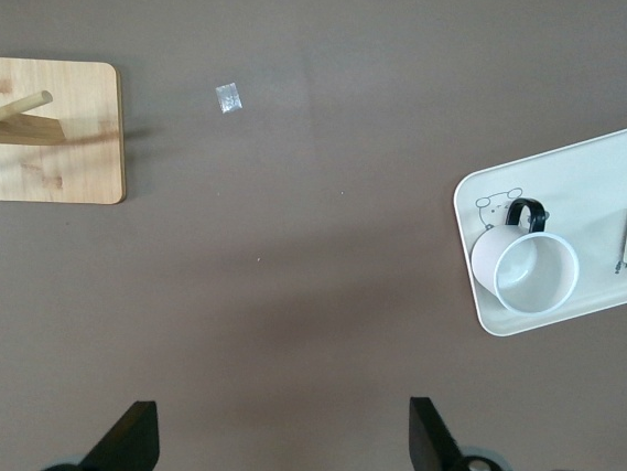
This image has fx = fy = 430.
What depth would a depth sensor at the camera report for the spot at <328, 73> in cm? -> 49.6 centimeters.
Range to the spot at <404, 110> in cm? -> 50.5 centimeters.
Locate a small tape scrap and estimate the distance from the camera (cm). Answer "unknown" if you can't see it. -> <227, 97>, 49.8 centimeters
